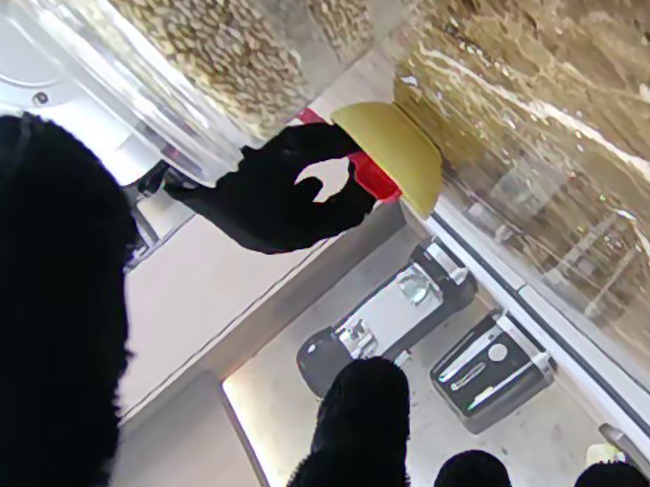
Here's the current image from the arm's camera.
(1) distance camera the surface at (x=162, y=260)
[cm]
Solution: 101.7
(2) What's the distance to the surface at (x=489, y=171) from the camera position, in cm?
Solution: 35.9
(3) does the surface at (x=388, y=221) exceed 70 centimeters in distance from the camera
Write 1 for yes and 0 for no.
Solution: 1
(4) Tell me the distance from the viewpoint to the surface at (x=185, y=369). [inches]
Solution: 36.1
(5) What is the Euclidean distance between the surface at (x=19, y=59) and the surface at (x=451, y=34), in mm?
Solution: 207
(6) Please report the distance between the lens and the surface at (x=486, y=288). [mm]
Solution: 762
